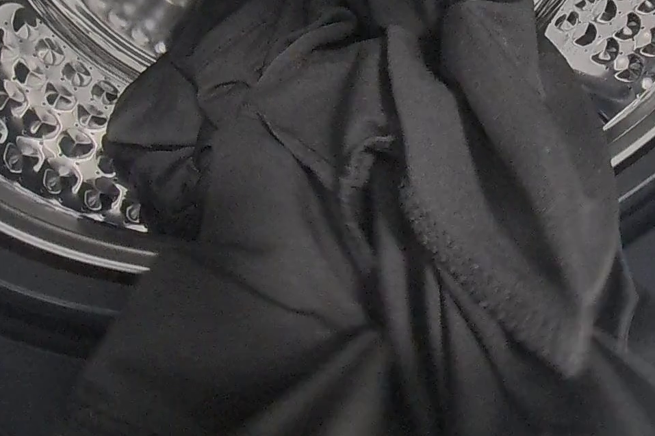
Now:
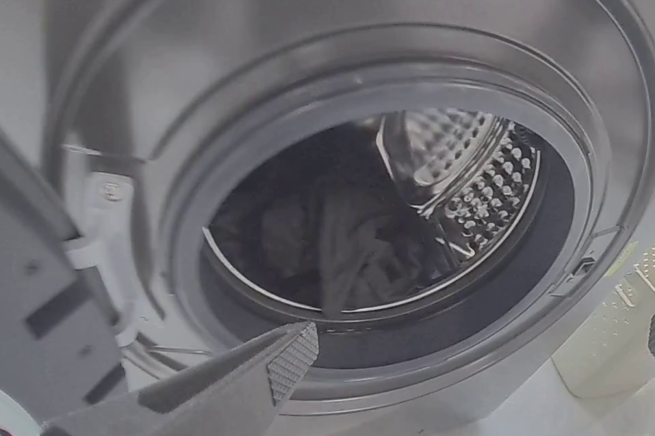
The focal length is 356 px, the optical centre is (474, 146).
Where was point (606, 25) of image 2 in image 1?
out of view
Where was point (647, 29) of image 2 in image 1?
out of view
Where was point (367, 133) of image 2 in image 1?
out of view
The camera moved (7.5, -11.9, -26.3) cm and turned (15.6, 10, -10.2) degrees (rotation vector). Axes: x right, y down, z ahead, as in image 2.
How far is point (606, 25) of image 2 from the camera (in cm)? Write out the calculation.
Same point in image 1: out of view, so can't triangulate
Depth: about 18.4 cm
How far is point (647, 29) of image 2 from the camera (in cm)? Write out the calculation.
Same point in image 1: out of view, so can't triangulate
Depth: about 19.1 cm
